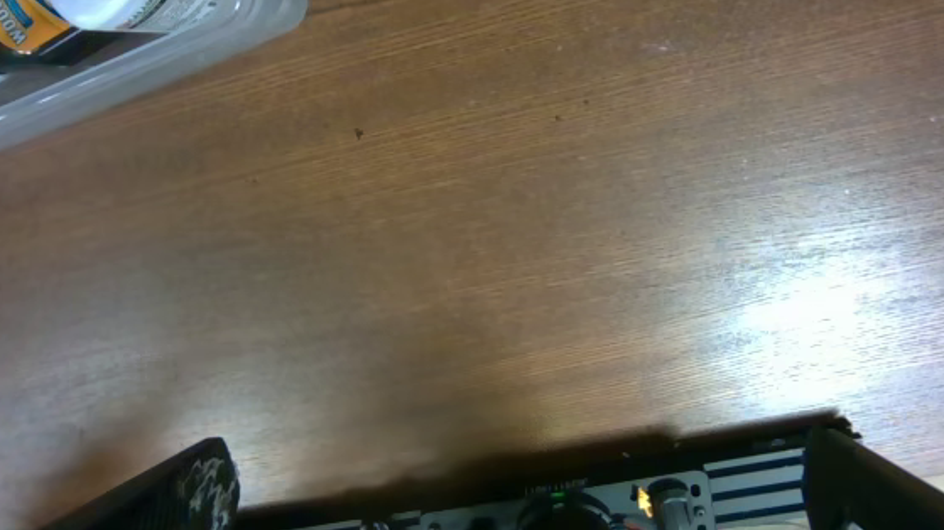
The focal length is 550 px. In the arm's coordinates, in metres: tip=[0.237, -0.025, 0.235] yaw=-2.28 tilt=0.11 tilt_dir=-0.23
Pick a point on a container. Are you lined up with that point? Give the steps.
Container: pixel (46, 98)
Where the gripper would land: (519, 192)
Offset right in the picture ~ -0.283 m
Offset up in the picture ~ 0.052 m
Picture right, in the arm's axes = (cos(yaw), sin(yaw)) = (cos(-2.28), sin(-2.28)) = (-0.651, -0.759)
Picture up, in the arm's axes = (-sin(yaw), cos(yaw)) = (0.759, -0.651)
Move = offset right * picture right + offset up * picture up = -0.283 * (-0.651, -0.759) + 0.052 * (0.759, -0.651) = (0.224, 0.181) m
Goal = tip + move = (0.237, -0.025) + (0.224, 0.181) = (0.461, 0.156) m
Length of the move = sqrt(0.224**2 + 0.181**2) = 0.288 m
Lined up (within 0.02 m)? 0.288 >= 0.02, so no
